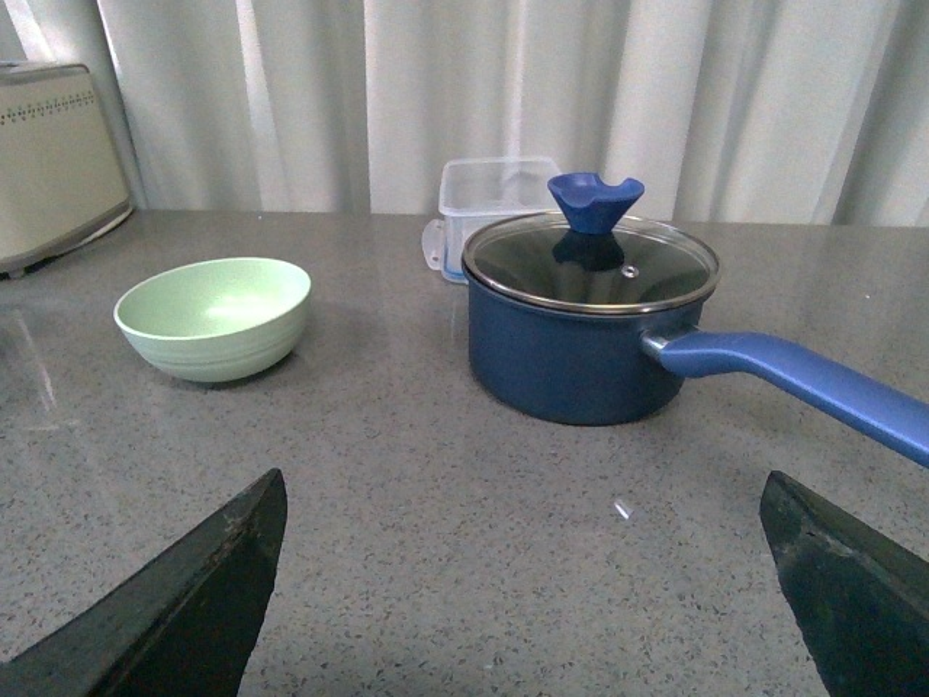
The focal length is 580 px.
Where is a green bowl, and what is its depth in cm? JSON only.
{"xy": [212, 317], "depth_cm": 47.6}
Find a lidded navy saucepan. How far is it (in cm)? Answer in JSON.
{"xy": [587, 341], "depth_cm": 34.0}
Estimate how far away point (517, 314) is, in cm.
35.1
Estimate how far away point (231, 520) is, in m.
0.08
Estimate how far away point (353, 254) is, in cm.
64.2
